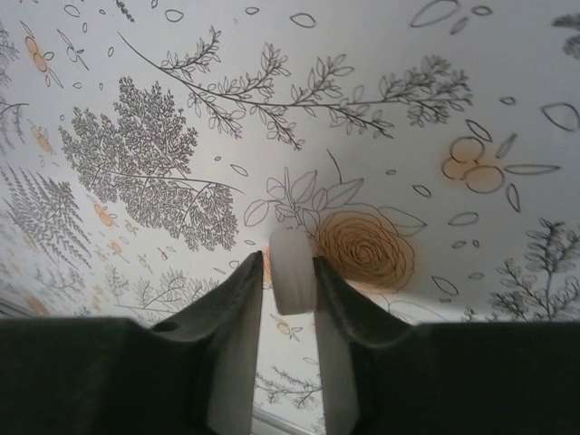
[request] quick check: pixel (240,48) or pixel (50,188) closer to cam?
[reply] When pixel (240,48) and pixel (50,188) are compared by distance to the camera, the closer is pixel (240,48).
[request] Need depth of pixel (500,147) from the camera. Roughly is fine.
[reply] The camera depth at pixel (500,147) is 9 cm.
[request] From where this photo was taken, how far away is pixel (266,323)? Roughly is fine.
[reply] Pixel (266,323) lies at roughly 20 cm from the camera.
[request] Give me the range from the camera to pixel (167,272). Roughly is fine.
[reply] In camera coordinates, pixel (167,272) has a depth of 23 cm.
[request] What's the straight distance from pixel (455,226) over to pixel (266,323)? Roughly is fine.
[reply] The direct distance between pixel (455,226) and pixel (266,323) works out to 12 cm.
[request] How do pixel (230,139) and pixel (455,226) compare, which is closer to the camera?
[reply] Comparing pixel (230,139) and pixel (455,226), the smaller distance from the camera belongs to pixel (455,226).
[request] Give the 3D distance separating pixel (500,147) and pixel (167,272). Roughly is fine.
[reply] The Euclidean distance from pixel (500,147) to pixel (167,272) measures 20 cm.
